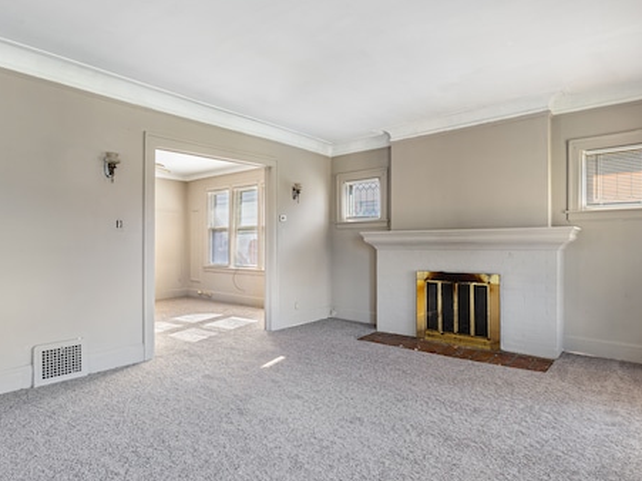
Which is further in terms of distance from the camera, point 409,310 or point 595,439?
point 409,310

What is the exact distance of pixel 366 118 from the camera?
16.5 feet

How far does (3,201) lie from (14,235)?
0.28 m

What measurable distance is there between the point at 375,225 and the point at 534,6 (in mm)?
3530

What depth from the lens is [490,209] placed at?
182 inches

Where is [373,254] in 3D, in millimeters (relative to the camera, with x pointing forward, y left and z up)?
(5845, -773, -202)

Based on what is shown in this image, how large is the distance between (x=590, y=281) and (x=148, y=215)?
4.56 m

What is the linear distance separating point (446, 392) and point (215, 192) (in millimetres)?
6578

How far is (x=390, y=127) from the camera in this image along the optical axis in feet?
17.5

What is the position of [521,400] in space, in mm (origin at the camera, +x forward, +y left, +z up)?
(2964, -1512, -1206)

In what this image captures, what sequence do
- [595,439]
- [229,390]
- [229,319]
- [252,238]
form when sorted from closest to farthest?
[595,439] < [229,390] < [229,319] < [252,238]

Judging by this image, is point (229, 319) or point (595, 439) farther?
point (229, 319)

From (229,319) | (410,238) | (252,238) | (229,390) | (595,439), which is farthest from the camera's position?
(252,238)

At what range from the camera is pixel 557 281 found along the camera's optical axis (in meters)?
4.05

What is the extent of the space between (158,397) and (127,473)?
105cm

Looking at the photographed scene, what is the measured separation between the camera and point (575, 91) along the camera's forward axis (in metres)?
4.02

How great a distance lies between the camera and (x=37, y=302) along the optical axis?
135 inches

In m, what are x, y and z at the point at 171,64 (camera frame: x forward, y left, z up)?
(3.53, 1.27, 1.50)

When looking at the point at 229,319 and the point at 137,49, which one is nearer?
the point at 137,49

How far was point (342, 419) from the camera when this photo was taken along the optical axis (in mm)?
2705

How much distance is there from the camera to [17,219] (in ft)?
10.9

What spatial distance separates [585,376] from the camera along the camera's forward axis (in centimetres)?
346

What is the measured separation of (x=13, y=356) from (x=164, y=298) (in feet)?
17.2
